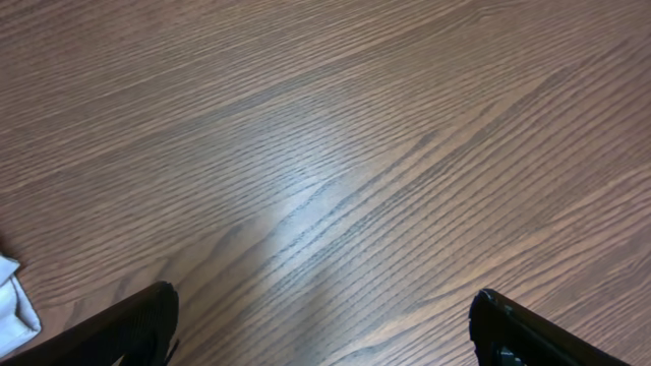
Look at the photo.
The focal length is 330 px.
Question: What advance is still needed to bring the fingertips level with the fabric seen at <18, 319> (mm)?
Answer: about 78 millimeters

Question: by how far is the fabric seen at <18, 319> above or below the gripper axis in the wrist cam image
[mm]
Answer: 98 millimeters down

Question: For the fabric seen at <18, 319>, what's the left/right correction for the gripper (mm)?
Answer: 196 millimeters left

